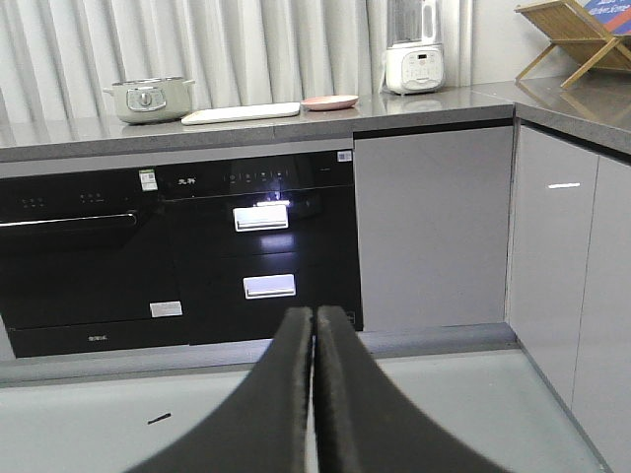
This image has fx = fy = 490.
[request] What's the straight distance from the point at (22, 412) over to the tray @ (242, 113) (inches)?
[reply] approx 47.3 in
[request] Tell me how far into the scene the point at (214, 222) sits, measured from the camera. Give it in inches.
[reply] 59.7 in from the camera.
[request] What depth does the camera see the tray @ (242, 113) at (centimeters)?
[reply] Roughly 163.5 cm from the viewpoint.
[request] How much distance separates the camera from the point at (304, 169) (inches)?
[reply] The point at (304, 169) sits about 57.5 in away.
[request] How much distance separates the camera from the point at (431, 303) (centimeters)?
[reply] The camera is 162.1 cm from the point at (431, 303).
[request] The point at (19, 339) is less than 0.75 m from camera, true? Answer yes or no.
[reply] no
